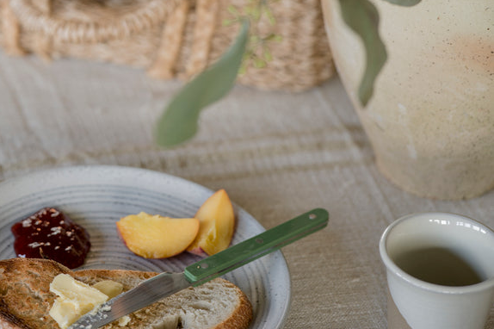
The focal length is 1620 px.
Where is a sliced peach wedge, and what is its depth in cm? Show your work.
Pixel: (157, 234)
Endpoints: (117, 231), (194, 236)
Apparent size = sqrt((194 - 117)^2 + (236 - 231)^2) = 77 px
Actual size ≈ 4.8 cm
Depth = focal length * actual size / apparent size = 1620 * 4.8 / 77 = 101.0 cm
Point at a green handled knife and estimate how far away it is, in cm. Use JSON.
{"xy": [189, 276], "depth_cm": 93.1}
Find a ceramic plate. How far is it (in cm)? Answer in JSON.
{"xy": [108, 249], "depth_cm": 100.5}
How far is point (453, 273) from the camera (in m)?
0.938
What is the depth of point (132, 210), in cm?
102.6
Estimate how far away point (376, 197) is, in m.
1.072
